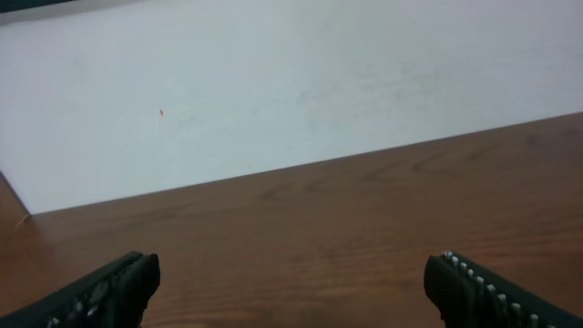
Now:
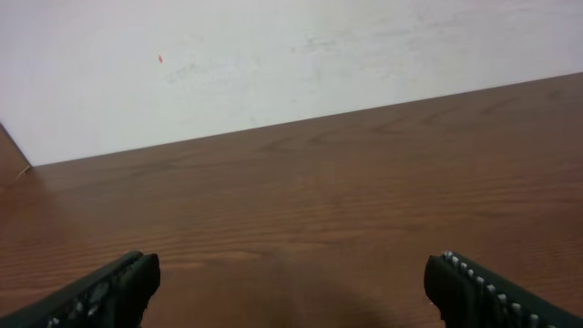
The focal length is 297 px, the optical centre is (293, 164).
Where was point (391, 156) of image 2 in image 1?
[382, 205]
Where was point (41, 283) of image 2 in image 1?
out of view
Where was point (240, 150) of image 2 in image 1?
[238, 198]
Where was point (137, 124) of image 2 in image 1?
[136, 172]
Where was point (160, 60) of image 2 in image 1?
[161, 113]
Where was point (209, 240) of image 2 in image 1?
[209, 298]
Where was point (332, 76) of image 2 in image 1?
[325, 124]
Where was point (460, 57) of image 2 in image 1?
[444, 105]
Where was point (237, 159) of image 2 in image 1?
[235, 208]
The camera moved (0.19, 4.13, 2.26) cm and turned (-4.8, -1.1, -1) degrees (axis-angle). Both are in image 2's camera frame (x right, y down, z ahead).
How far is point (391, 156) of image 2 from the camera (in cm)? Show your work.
Match in image 1: (382, 205)
Lens distortion: small
With the camera's turn undone = (382, 205) rotated by (4.8, 1.1, 1) degrees = (387, 182)
Shift in y = 182 − 156 = 26 px
Pixels from centre = 182 − 164 = 18 px
Depth = (focal length × move down − pixels from centre × move ahead) / shift = (297 × 4.13 − 18 × 2.26) / 26 = (1226.61 − 40.68) / 26 = 1185.93 / 26 = 45.6 cm
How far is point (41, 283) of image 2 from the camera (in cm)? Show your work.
Match in image 1: out of view, so can't triangulate
Estimated depth ≈ 33.5 cm
